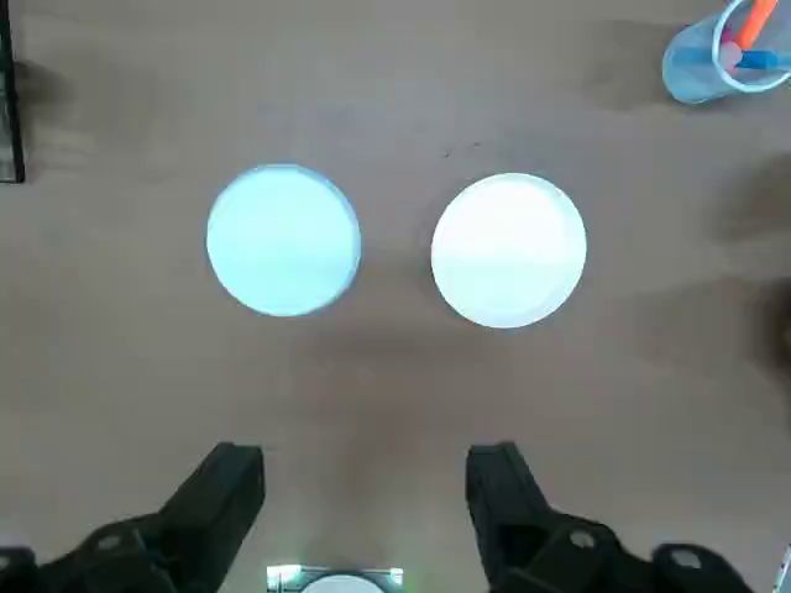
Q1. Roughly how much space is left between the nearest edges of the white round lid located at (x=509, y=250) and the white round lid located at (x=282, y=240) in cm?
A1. 8.4 cm

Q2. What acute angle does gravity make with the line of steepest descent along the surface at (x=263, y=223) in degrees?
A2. 86°

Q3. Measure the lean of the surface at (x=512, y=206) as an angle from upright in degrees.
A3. 71°

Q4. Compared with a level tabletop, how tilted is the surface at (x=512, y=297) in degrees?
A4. 12°

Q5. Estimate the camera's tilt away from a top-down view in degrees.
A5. 14°

